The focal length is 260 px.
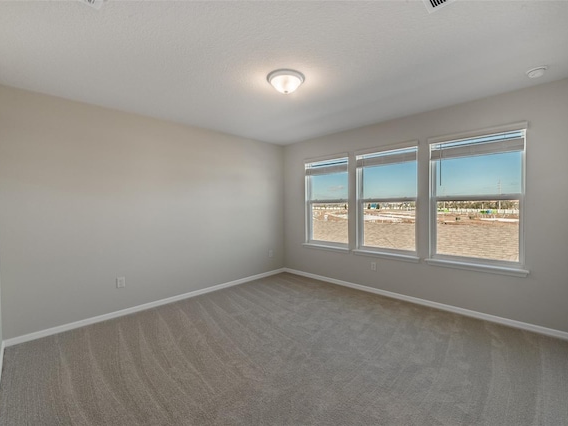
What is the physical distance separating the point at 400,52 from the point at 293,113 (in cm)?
164

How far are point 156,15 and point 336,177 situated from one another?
3398mm

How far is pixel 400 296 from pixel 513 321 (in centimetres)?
122

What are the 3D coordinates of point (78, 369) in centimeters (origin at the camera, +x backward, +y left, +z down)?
(-223, 169, 129)

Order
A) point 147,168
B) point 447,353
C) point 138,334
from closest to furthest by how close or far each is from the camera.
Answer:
point 447,353 → point 138,334 → point 147,168

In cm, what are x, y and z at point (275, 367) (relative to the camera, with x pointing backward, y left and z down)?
(-217, 7, 129)

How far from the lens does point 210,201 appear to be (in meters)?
4.22

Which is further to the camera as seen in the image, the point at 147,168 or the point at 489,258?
the point at 147,168

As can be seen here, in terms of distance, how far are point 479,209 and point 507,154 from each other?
67 centimetres

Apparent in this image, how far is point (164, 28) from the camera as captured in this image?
1.83 m

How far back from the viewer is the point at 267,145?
5.03 meters

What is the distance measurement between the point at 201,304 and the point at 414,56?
3677 millimetres

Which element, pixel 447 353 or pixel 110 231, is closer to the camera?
pixel 447 353

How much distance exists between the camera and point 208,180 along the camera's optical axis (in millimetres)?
4190

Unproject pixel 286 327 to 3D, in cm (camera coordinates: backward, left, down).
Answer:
(-287, -3, 126)

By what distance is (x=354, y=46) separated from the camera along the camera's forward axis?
199cm

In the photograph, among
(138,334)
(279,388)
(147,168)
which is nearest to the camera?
(279,388)

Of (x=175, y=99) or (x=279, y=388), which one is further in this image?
(x=175, y=99)

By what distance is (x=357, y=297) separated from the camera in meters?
3.73

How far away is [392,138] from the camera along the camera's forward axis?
370cm

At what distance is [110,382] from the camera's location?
2057 millimetres

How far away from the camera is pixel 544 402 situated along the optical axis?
1680 mm

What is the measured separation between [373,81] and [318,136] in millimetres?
2104
